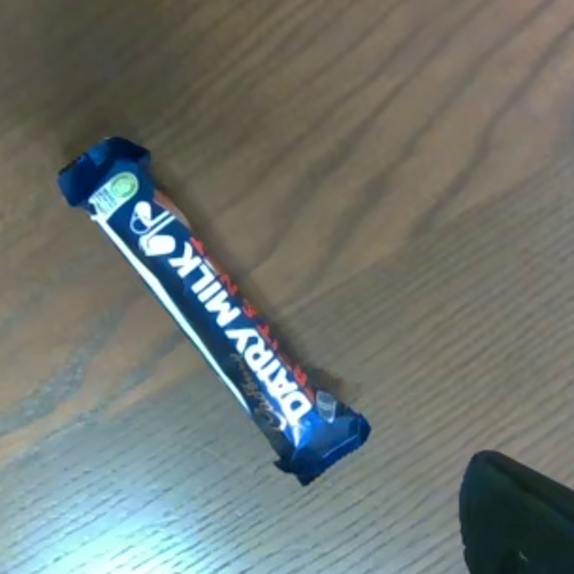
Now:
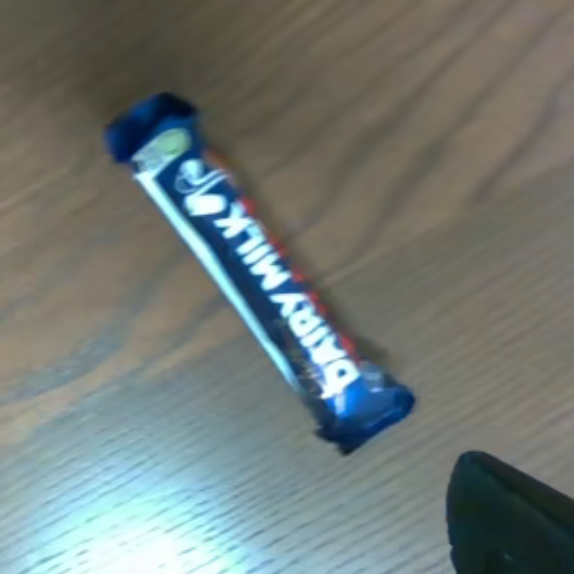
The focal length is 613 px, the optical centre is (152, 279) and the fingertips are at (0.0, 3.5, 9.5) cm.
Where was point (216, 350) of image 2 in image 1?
[177, 384]
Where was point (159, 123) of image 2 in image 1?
[111, 166]
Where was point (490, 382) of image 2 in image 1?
[442, 407]
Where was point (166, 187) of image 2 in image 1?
[120, 228]
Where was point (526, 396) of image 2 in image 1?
[477, 418]
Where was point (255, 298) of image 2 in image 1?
[210, 334]
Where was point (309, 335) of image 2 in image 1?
[263, 369]
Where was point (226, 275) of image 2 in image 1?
[181, 313]
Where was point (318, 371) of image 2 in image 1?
[275, 403]
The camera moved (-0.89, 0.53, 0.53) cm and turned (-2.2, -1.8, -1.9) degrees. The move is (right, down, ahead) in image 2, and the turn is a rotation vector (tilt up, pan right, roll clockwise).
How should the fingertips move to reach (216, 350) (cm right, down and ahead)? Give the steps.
Match in image 1: (177, 384)
Lens distortion: small
Without the rotation = (177, 384) rotated by (2.2, 1.8, 1.9) degrees = (193, 361)
Parallax in x = 193 - 216 = -23 px
Pixels from centre = 193 - 152 = 41 px
Depth = (focal length * move right - pixels from centre * move ahead) / parallax = (613 * (-0.89) - 41 * 0.53) / (-23) = (-545.57 - 21.73) / (-23) = -567.3 / (-23) = 24.7 cm
Right of the camera = (x - centre x) * depth / focal length = (216 - 152) * 24.7 / 613 = 2.6 cm
Down from the camera = (y - centre y) * depth / focal length = (350 - 279) * 24.7 / 613 = 2.9 cm
From the fingertips = (right, down, depth) - fingertips = (2.6, 2.9, 24.7) - (0.0, 3.5, 9.5) = (2.6, -0.6, 15.2) cm
Between the fingers? no
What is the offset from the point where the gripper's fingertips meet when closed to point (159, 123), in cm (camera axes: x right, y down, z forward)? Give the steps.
Match in image 1: (111, 166)
Lens distortion: small
Without the rotation = (111, 166) rotated by (2.2, 1.8, 1.9) degrees = (134, 141)
Parallax in x = 134 - 159 = -25 px
Pixels from centre = 134 - 152 = -18 px
Depth = (focal length * move right - pixels from centre * move ahead) / parallax = (613 * (-0.89) - (-18) * 0.53) / (-25) = (-545.57 - (-9.54)) / (-25) = -536.03 / (-25) = 21.4 cm
Right of the camera = (x - centre x) * depth / focal length = (159 - 152) * 21.4 / 613 = 0.2 cm
Down from the camera = (y - centre y) * depth / focal length = (123 - 279) * 21.4 / 613 = -5.4 cm
From the fingertips = (right, down, depth) - fingertips = (0.2, -5.4, 21.4) - (0.0, 3.5, 9.5) = (0.2, -8.9, 11.9) cm
Between the fingers? no
